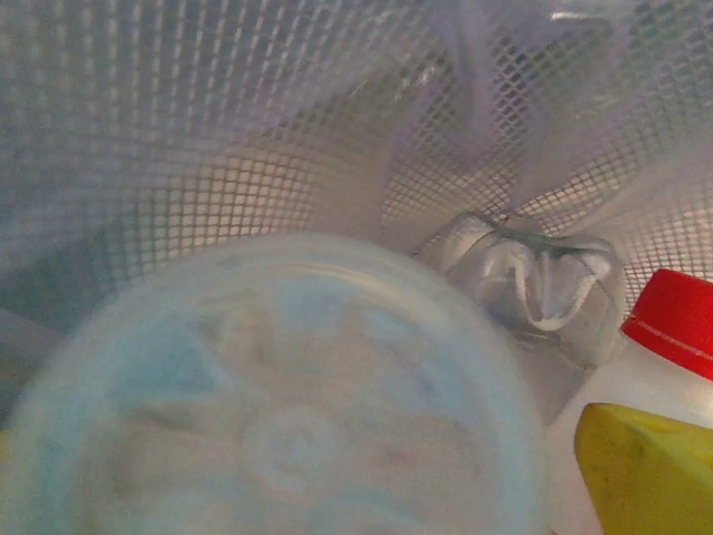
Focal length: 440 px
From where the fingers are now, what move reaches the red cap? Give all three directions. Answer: Right: 0.064 m / up: 0.022 m / forward: 0.007 m
